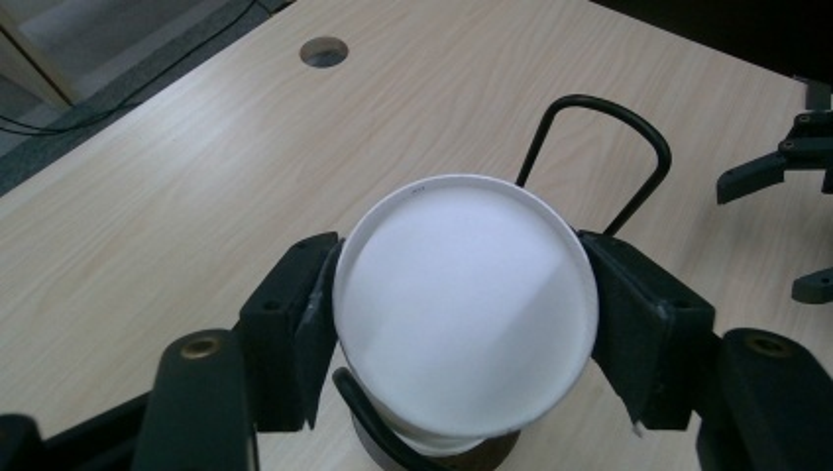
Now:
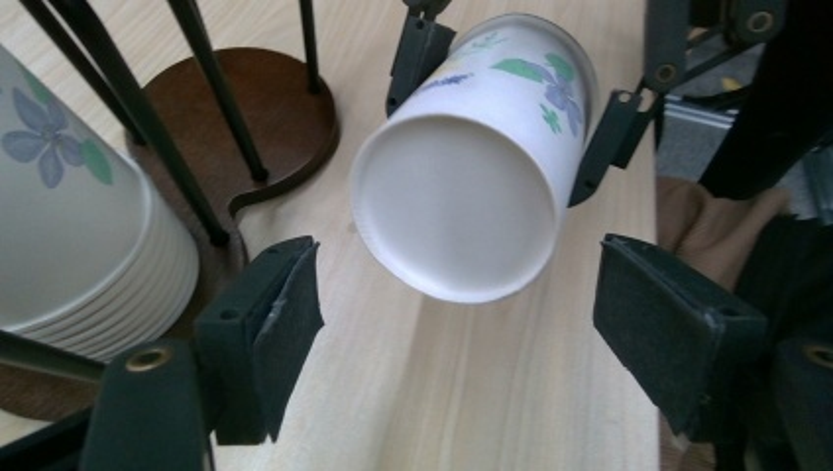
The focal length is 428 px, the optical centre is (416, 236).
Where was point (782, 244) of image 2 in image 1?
out of view
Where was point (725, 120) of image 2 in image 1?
out of view
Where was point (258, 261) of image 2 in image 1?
on the gripper
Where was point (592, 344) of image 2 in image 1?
out of view
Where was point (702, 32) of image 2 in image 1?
moved
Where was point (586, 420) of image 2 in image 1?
out of view
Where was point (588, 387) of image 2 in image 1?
out of view
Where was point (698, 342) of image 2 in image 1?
on the gripper
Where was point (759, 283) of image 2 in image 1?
out of view
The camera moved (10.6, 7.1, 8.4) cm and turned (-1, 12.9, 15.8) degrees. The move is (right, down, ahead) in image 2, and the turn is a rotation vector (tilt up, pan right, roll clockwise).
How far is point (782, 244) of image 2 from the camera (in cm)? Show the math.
Match in image 1: out of view, so can't triangulate
Depth: about 28.0 cm
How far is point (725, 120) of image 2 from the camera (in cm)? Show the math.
Match in image 1: out of view, so can't triangulate
Depth: about 118.1 cm
